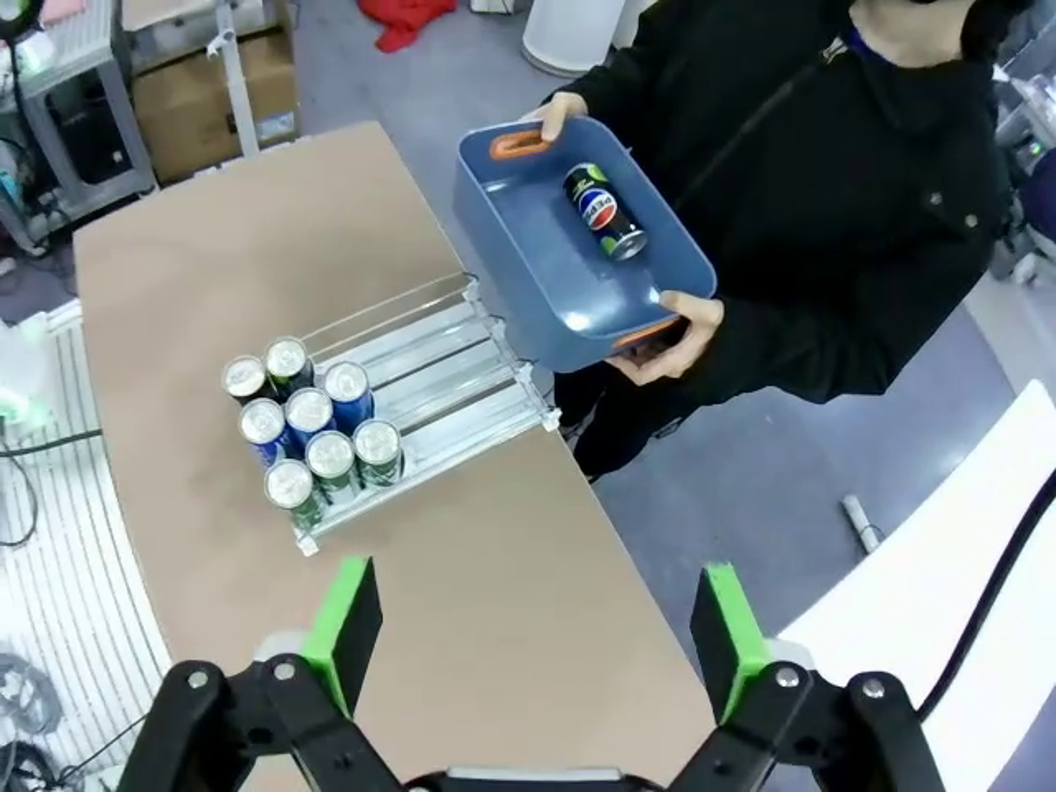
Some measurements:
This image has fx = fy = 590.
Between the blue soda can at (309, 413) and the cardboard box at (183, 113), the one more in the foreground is the blue soda can.
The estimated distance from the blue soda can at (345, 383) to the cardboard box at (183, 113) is 170.4 centimeters.
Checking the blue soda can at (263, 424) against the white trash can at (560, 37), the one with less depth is the blue soda can.
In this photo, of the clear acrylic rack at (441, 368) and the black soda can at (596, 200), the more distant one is the clear acrylic rack.
